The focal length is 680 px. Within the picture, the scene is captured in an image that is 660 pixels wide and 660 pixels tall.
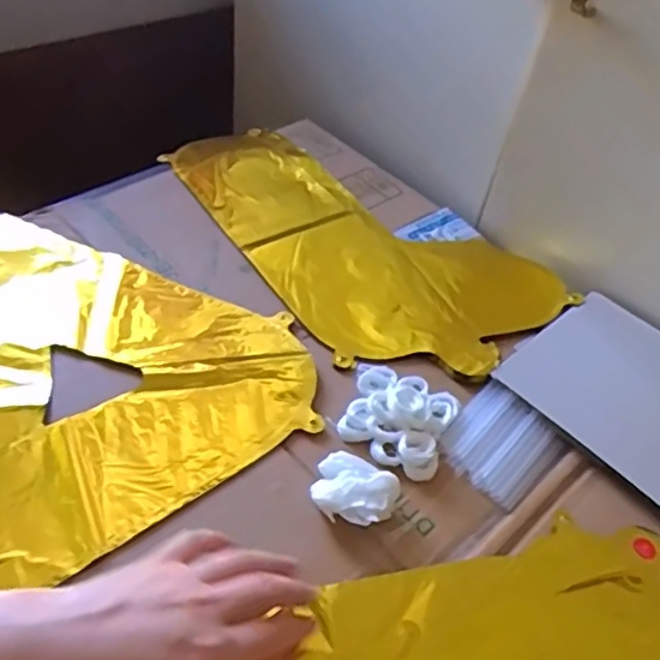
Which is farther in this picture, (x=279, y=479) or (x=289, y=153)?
(x=289, y=153)

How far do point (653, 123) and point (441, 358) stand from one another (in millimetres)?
268

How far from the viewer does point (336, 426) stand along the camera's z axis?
500mm

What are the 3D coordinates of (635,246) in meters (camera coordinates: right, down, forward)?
(0.282, -0.077, 0.630)

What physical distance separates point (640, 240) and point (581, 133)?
0.368 feet

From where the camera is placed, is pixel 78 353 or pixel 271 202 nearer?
pixel 78 353

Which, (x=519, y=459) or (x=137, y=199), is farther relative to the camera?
(x=137, y=199)

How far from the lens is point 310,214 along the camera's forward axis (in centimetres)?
67.8

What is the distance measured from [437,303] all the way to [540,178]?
0.161 m

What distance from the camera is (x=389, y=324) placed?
23.00 inches

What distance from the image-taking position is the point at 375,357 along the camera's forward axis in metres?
0.558

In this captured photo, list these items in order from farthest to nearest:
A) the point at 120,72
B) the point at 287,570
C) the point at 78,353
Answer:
the point at 120,72, the point at 78,353, the point at 287,570

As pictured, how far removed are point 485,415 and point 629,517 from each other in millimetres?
122

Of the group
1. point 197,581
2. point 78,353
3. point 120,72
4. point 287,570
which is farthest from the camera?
point 120,72

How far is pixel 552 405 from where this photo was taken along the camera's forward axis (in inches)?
21.19

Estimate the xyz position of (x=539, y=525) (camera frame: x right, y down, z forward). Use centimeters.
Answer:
(14.5, 13.5, 47.2)

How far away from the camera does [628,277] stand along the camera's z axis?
640 mm

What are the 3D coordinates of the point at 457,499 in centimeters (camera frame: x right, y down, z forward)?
(9.0, 11.9, 48.0)

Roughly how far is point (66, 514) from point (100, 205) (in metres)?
0.340

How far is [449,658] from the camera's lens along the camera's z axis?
399mm

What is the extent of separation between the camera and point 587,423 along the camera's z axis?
20.90 inches

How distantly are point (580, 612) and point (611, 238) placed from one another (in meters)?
0.351

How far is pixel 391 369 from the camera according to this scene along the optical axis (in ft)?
1.794
